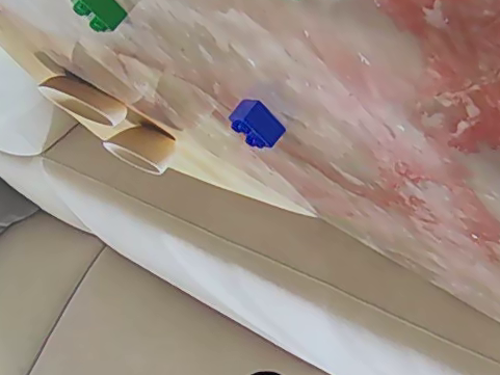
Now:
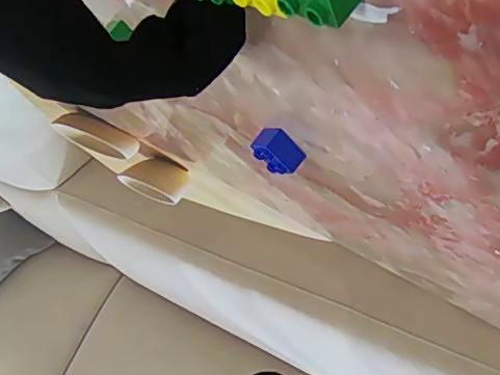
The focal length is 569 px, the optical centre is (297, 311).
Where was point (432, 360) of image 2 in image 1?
[411, 342]
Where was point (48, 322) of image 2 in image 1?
[31, 291]
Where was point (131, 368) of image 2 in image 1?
[113, 340]
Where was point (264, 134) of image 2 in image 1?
[243, 106]
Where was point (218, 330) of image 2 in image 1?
[200, 304]
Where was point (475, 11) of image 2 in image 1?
out of view
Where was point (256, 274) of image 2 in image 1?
[239, 249]
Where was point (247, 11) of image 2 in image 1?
out of view
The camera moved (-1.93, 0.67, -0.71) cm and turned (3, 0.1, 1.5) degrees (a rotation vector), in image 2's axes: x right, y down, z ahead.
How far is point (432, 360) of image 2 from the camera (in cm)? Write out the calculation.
In image 1: (411, 342)
Lens distortion: small
With the camera's turn undone = (411, 342) rotated by (-3, -0.1, -1.5) degrees = (412, 369)
Parallax in x = 412 - 432 = -20 px
Pixels from centre = 412 - 297 = 115 px
Depth = (focal length · move right - pixels from centre · move ahead) / parallax = (569 · (-1.93) - 115 · (-0.71)) / (-20) = (-1098.17 - (-81.65)) / (-20) = -1016.52 / (-20) = 50.8 cm
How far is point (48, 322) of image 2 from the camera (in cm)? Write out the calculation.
In image 1: (31, 291)
Lens distortion: small
With the camera's turn undone = (31, 291) rotated by (-3, -0.1, -1.5) degrees = (30, 328)
Parallax in x = 30 - 48 = -18 px
Pixels from centre = 30 - 297 = -267 px
Depth = (focal length · move right - pixels from centre · move ahead) / parallax = (569 · (-1.93) - (-267) · (-0.71)) / (-18) = (-1098.17 - 189.57) / (-18) = -1287.74 / (-18) = 71.5 cm
